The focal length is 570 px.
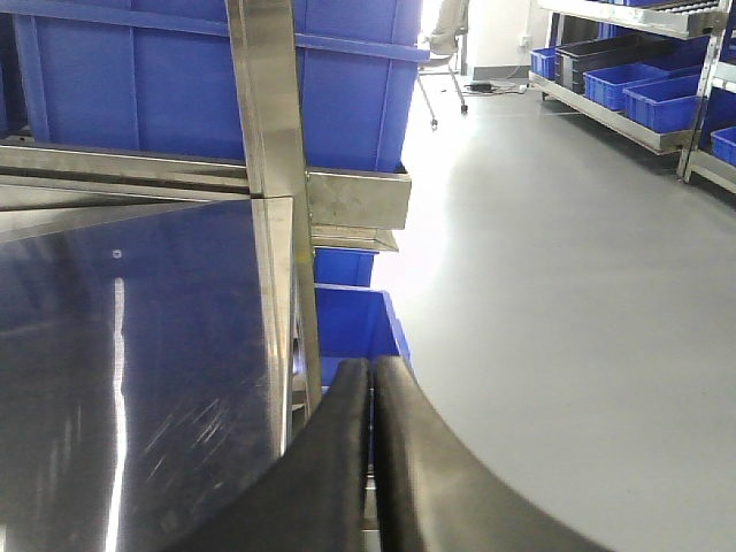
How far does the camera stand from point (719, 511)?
46.49 inches

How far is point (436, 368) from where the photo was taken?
63.40 inches

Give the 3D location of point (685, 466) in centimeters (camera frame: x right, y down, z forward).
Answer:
(71.6, 46.2, 128.8)

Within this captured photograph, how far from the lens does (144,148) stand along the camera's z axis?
0.704 m

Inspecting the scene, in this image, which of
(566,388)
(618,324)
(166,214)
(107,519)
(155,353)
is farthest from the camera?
(618,324)

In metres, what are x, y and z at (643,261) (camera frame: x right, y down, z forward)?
(1.043, 0.003, 2.159)

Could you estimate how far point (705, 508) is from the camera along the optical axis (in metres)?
1.187

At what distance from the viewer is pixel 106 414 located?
32.8cm

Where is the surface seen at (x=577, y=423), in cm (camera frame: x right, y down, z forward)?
(51.8, 40.1, 140.7)

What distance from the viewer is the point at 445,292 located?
6.484ft

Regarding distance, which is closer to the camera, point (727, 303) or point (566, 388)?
point (566, 388)

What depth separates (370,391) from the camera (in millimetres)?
102

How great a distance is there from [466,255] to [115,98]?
170.0 cm

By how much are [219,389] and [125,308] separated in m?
0.132

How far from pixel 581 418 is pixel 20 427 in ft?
4.442

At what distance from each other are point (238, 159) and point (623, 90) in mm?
3067

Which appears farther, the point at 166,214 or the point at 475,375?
the point at 475,375

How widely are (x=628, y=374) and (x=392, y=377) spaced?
1.659 m

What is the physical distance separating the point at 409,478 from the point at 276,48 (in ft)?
1.840

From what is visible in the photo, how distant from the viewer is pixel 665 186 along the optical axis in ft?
9.331

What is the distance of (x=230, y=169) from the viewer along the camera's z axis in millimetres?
667

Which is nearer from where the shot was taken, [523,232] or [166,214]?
[166,214]

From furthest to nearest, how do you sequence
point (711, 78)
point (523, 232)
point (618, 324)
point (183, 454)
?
point (711, 78) → point (523, 232) → point (618, 324) → point (183, 454)
